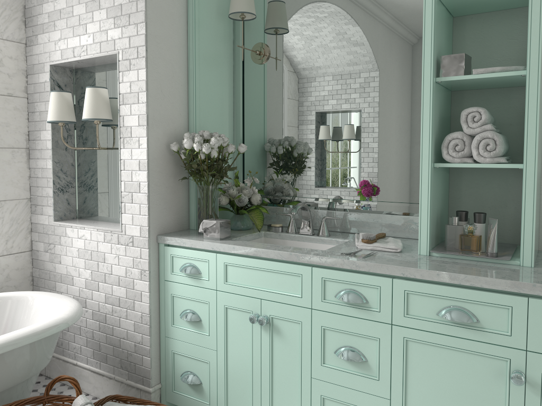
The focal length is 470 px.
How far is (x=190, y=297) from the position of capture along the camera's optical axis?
2752 mm

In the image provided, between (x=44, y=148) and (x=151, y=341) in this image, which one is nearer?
(x=151, y=341)

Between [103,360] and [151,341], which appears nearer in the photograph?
[151,341]

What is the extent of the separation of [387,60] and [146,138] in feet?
4.94

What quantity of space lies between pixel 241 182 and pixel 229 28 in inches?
44.0

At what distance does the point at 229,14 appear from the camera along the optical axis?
3015 mm

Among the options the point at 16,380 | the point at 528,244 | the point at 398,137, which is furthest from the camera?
the point at 398,137

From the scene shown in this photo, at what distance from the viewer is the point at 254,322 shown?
2.46 metres

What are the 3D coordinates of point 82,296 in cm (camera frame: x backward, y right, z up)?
(-317, -127, -77)

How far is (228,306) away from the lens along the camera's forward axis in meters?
2.60

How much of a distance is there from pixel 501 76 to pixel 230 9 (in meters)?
1.70

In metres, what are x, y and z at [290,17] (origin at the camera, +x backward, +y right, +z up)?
(-3.12, 0.13, 1.11)

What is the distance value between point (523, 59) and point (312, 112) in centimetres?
124

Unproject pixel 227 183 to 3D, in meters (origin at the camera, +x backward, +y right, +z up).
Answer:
(-2.89, -0.27, 0.00)

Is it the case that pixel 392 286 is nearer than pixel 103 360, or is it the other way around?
pixel 392 286

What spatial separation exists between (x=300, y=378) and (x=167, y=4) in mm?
2288

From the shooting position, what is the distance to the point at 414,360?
2077 millimetres

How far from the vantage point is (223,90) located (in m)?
3.28

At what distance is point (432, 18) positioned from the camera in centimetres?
223

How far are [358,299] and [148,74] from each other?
1739 millimetres

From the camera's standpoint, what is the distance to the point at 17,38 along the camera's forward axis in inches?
130

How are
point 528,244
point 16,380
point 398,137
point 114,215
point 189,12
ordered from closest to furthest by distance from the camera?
point 528,244 < point 16,380 < point 398,137 < point 189,12 < point 114,215

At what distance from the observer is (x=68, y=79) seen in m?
3.35
